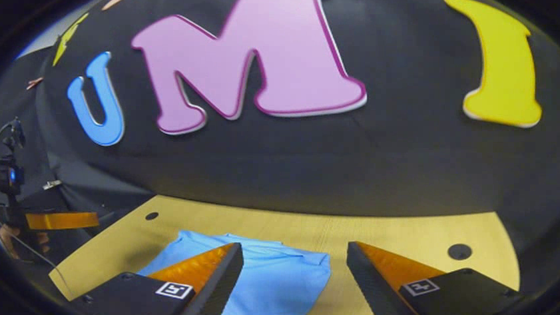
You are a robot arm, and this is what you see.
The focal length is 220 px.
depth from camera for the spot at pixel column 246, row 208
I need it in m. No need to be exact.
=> 0.63
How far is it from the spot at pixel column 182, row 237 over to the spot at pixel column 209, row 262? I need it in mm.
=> 499
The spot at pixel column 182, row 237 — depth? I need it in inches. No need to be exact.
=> 20
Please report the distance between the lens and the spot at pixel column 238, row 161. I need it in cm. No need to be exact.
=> 45
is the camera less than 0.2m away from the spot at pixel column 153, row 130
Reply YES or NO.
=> NO
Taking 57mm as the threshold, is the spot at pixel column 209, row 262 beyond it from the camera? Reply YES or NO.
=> YES
